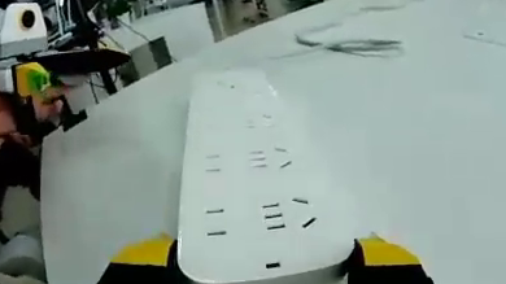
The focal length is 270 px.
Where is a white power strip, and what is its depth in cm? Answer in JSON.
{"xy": [249, 179], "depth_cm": 12.6}
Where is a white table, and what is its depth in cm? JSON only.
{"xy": [474, 153], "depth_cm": 15.2}
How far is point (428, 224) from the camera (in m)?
0.122
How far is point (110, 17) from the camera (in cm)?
257.1
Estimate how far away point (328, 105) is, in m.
0.251
